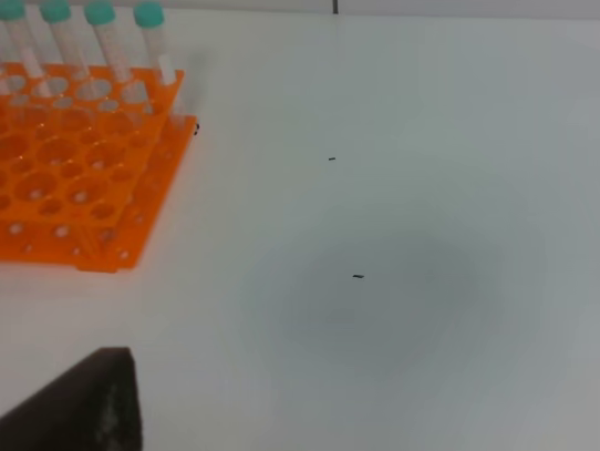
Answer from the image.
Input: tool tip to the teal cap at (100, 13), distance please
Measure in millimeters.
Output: Approximately 449 mm
